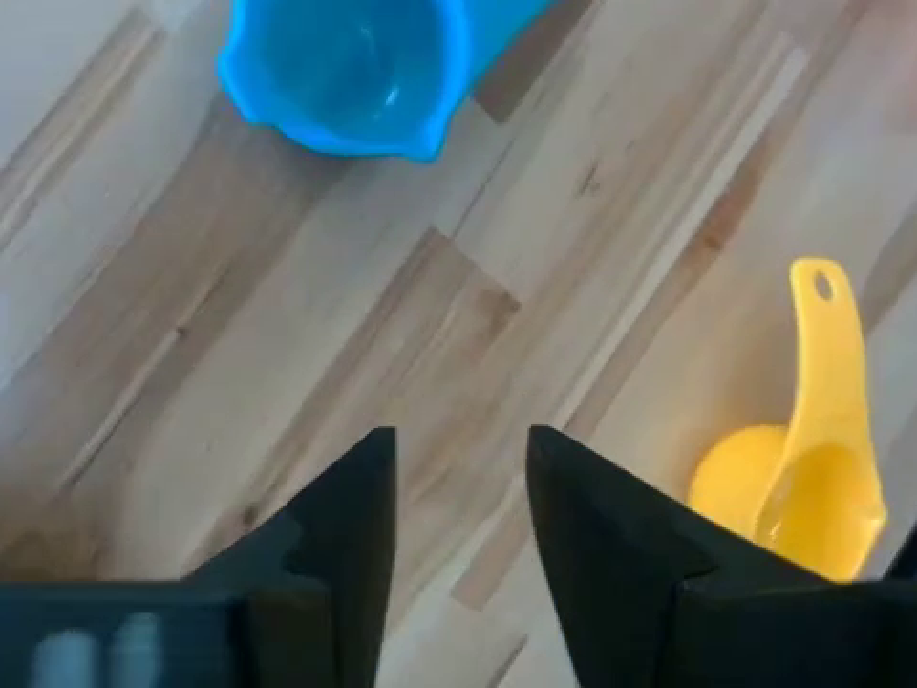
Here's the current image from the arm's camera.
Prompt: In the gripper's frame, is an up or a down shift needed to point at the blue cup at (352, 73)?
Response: up

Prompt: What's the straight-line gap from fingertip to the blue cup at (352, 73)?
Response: 12.1 centimetres

